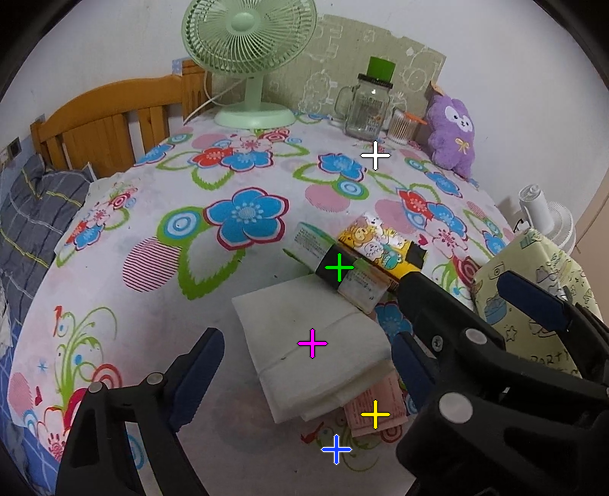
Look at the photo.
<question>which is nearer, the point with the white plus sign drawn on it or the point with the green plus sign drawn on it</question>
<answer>The point with the green plus sign drawn on it.</answer>
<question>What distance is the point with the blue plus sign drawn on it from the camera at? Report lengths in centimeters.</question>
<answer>Approximately 11.1 centimetres.</answer>
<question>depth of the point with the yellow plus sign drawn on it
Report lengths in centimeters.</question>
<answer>Approximately 12.1 centimetres.</answer>
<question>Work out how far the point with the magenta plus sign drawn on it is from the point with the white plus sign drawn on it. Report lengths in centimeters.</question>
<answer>Approximately 38.0 centimetres.</answer>
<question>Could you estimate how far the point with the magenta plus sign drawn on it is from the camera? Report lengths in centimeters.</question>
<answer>Approximately 11.9 centimetres.</answer>
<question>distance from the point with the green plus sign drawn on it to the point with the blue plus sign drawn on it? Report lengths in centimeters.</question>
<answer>Approximately 11.6 centimetres.</answer>
